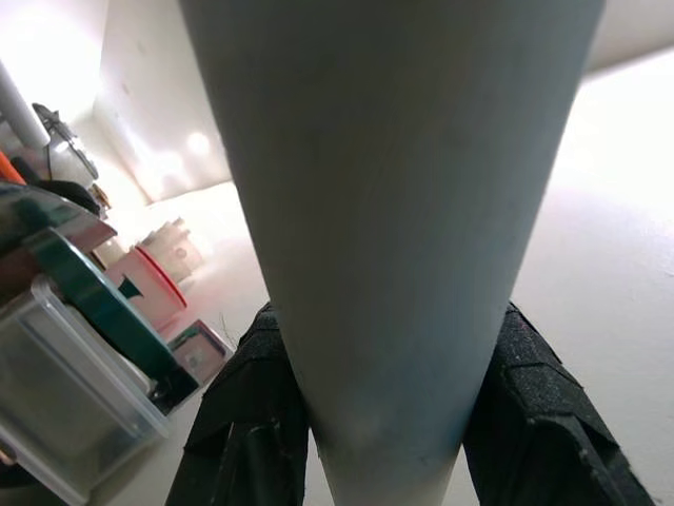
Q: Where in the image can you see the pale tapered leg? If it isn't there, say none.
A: <390, 211>
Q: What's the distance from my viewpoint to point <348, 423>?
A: 0.065 meters
